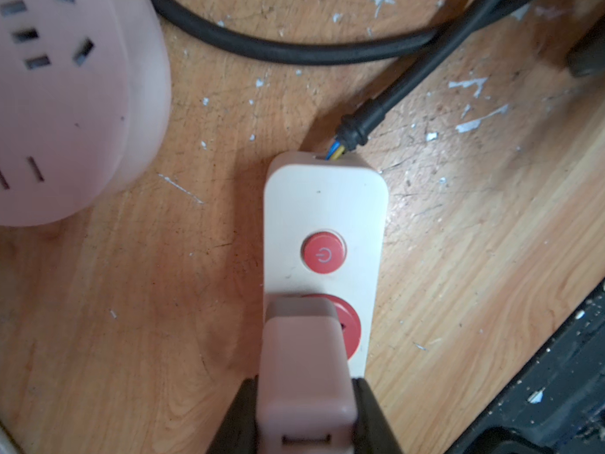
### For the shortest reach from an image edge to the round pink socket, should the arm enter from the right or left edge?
left

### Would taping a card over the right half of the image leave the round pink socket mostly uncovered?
yes

